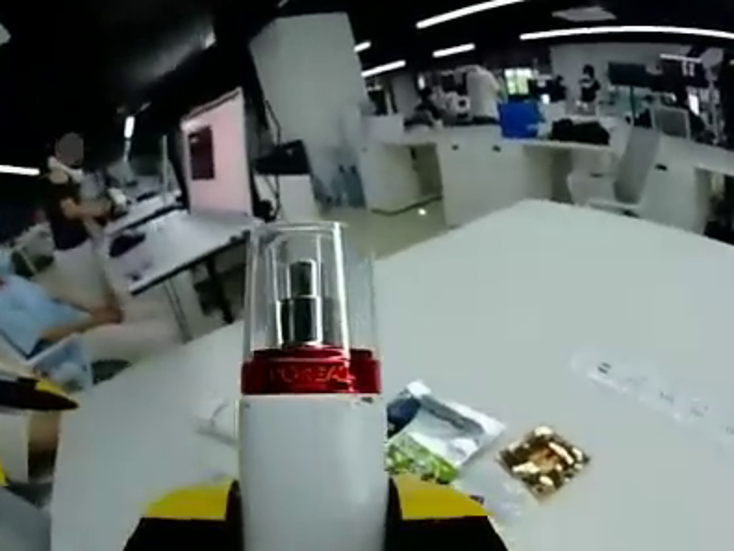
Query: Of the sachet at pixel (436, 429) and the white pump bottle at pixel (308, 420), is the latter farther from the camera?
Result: no
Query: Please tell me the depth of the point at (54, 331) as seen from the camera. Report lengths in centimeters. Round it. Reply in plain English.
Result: Measured from the camera, the point at (54, 331) is 117 cm away.
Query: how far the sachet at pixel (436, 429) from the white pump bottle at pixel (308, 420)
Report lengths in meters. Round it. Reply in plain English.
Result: The 3D distance between the sachet at pixel (436, 429) and the white pump bottle at pixel (308, 420) comes to 0.29 m.
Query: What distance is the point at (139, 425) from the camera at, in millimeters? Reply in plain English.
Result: In this image, the depth of the point at (139, 425) is roughly 410 mm.
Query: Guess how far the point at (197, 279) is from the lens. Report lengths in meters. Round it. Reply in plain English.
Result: The point at (197, 279) has a depth from the camera of 1.84 m.
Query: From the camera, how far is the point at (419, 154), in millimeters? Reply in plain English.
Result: From the lens, the point at (419, 154) is about 3771 mm away.
